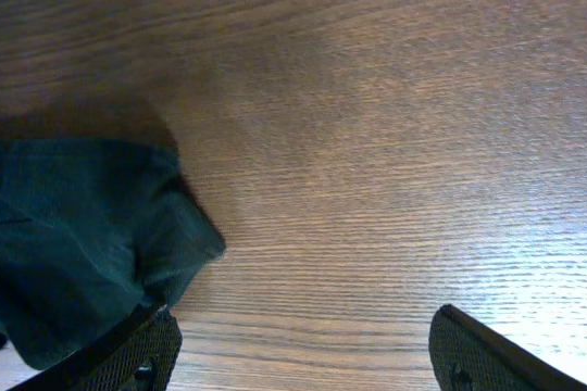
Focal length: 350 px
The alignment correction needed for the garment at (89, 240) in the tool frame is 11.5 cm left and 3.0 cm down.
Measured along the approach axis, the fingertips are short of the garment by 8.9 cm.
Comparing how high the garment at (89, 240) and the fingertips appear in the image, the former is higher.
